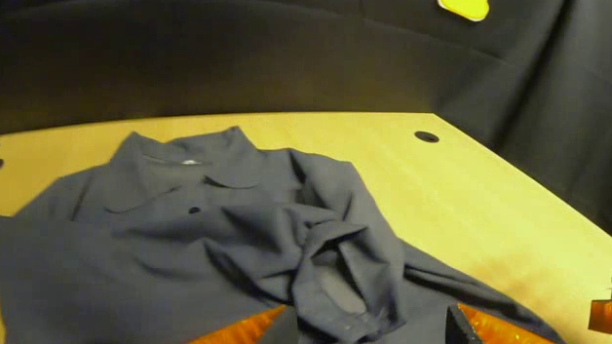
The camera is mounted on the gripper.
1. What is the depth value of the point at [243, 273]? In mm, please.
It's about 252 mm away.
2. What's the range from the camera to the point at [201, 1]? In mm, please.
Somewhere near 385 mm.
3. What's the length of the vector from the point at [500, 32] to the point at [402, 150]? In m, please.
Looks like 0.418 m.
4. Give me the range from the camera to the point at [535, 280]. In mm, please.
About 311 mm from the camera.
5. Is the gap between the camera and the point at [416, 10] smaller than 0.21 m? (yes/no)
no
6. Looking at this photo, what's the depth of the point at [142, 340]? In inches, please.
Somewhere near 6.8 in.
